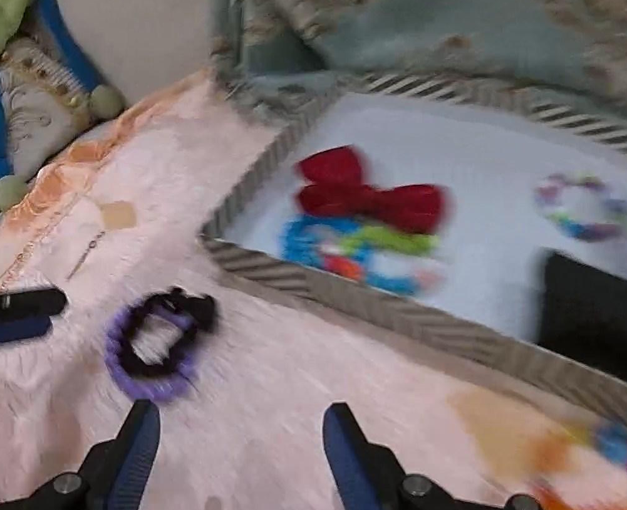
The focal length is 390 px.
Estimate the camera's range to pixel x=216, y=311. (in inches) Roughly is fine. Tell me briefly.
About 9 inches.
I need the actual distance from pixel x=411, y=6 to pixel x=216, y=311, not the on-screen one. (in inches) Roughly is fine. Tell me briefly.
Approximately 13 inches.
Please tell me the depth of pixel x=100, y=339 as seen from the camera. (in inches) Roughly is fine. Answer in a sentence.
I'd say 9 inches.
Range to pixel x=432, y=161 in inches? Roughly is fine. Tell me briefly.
Roughly 11 inches from the viewpoint.
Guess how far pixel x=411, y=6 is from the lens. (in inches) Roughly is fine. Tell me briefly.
12 inches or so.
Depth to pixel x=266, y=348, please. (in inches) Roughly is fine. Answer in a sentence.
It's about 8 inches away.
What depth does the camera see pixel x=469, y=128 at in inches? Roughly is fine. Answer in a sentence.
Its depth is about 12 inches.
